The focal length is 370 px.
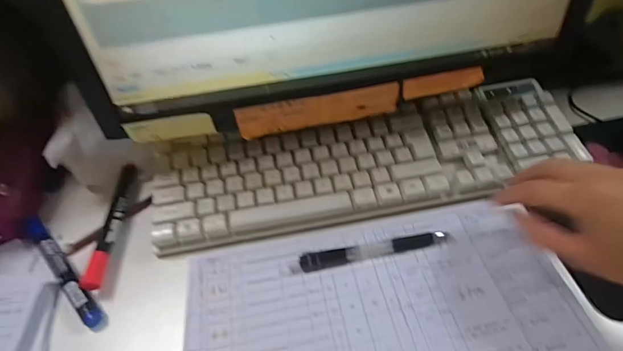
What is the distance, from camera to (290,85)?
33.4 centimetres

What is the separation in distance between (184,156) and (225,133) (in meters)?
0.048

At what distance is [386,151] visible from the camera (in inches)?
14.78

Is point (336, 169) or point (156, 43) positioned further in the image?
point (336, 169)

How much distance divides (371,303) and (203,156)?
21.6 cm

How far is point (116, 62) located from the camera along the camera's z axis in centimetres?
29.5

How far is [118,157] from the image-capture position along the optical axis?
40.1cm

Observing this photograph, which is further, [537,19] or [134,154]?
[134,154]

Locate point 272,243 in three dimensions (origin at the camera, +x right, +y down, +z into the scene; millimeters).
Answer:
(-37, 64, 349)

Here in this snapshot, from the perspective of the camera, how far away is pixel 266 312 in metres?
0.307

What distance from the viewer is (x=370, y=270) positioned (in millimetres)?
324

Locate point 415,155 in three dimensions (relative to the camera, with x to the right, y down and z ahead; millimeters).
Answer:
(105, -20, 372)

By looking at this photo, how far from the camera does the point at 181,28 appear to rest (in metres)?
0.285

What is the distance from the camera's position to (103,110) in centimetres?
31.9

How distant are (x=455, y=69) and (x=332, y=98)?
121mm

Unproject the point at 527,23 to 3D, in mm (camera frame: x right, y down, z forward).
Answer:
(194, -137, 332)

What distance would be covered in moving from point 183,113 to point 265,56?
3.60 inches

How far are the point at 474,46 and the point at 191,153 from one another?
0.294 m

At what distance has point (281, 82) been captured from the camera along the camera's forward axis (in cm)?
33.1

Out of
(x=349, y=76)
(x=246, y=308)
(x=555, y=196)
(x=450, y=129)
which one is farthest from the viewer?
(x=450, y=129)

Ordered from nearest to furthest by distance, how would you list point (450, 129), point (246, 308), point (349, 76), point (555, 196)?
point (555, 196) < point (246, 308) < point (349, 76) < point (450, 129)

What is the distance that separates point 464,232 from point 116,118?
33.1 cm

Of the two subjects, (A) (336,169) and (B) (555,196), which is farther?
(A) (336,169)
